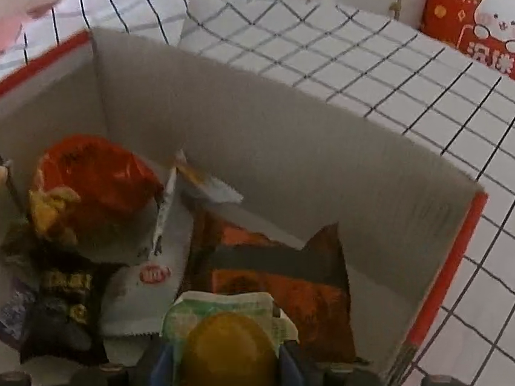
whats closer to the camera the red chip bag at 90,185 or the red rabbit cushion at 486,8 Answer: The red chip bag
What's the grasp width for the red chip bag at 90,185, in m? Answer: Approx. 0.071 meters
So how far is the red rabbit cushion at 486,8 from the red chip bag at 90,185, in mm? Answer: Approx. 893 millimeters
